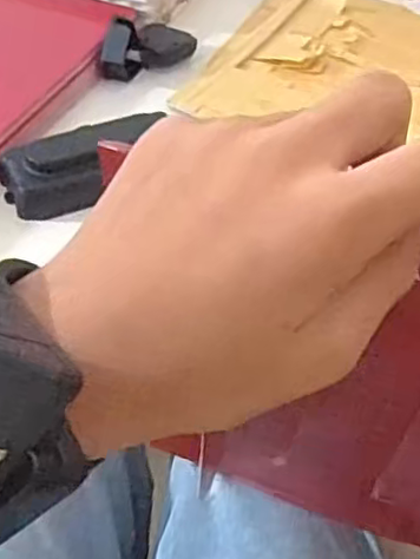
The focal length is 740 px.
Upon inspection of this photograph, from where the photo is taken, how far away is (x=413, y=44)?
0.546 metres

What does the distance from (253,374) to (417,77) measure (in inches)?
16.04

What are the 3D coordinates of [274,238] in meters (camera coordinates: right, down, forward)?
(0.014, -0.009, 0.163)

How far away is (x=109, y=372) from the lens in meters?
0.167

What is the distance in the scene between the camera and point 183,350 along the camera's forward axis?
0.167m

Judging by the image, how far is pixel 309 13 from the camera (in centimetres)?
57.4

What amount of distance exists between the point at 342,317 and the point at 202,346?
0.034 meters

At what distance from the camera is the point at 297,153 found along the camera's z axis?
0.558 feet

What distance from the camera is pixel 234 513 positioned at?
15.82 inches

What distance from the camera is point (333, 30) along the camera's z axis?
554 mm

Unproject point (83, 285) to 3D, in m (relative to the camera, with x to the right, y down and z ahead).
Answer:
(-0.030, 0.001, 0.173)

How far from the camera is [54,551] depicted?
15.75 inches

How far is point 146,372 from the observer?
0.168 metres

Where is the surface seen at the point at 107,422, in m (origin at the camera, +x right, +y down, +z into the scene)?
(-0.023, 0.032, 0.168)

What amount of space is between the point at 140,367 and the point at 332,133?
71 millimetres
